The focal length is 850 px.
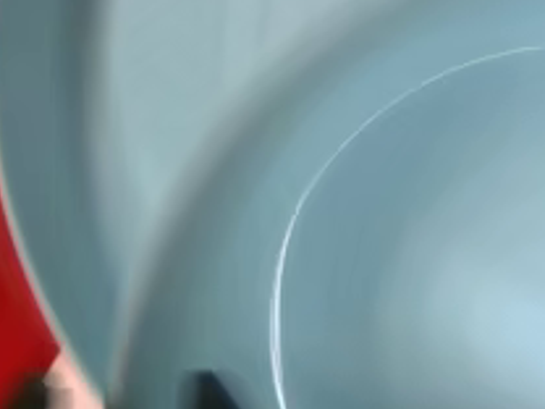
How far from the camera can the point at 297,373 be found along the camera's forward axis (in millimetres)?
144

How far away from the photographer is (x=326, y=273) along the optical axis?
0.140 m

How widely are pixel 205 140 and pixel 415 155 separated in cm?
3.3

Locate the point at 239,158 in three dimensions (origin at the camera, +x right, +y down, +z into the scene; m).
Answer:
(-0.006, -0.008, 0.139)

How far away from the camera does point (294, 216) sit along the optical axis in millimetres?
139

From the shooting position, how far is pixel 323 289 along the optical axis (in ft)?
0.463

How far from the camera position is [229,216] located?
0.461ft

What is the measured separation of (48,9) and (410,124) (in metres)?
0.060

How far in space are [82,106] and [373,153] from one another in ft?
0.157

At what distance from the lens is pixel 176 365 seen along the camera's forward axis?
14.2 centimetres

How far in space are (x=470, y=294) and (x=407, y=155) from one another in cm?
2.3

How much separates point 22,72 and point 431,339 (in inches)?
3.01

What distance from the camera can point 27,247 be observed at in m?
0.136

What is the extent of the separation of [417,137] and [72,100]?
5.5 centimetres

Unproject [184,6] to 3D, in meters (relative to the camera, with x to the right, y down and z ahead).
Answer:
(-0.014, -0.032, 0.137)

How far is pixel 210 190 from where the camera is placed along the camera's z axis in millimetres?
141

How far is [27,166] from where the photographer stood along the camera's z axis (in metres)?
0.135

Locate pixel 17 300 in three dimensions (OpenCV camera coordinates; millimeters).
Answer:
(-49, 19, 161)
